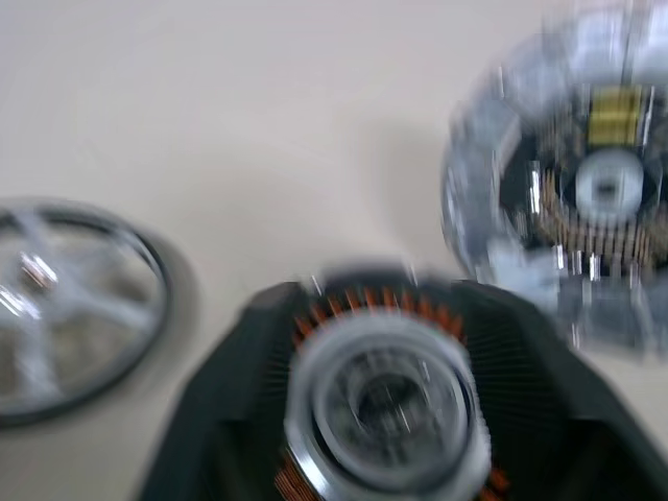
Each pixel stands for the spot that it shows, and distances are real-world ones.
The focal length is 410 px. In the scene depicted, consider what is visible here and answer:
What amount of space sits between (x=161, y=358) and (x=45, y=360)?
0.115ft

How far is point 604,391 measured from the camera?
0.064m

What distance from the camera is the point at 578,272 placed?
0.118 metres

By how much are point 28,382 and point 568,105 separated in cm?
17.8

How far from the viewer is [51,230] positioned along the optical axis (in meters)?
0.151

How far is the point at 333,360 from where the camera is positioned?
0.123m

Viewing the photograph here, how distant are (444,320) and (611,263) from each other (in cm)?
5.0

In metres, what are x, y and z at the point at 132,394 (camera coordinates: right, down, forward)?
(-0.065, 0.048, 0.135)

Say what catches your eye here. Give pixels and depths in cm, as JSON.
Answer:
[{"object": "housing", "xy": [386, 396], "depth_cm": 11.7}]

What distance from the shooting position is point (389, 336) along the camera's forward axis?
0.423ft

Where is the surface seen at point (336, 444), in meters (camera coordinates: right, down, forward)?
(0.002, 0.051, 0.108)

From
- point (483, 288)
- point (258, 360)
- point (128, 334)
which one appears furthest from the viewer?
point (128, 334)

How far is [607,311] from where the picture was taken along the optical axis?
0.374ft

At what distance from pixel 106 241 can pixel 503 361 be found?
0.459ft

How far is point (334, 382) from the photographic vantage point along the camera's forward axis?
0.118 meters

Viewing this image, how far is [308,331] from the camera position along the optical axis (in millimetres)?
129

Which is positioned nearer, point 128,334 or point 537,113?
point 537,113

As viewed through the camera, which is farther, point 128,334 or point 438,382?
point 128,334
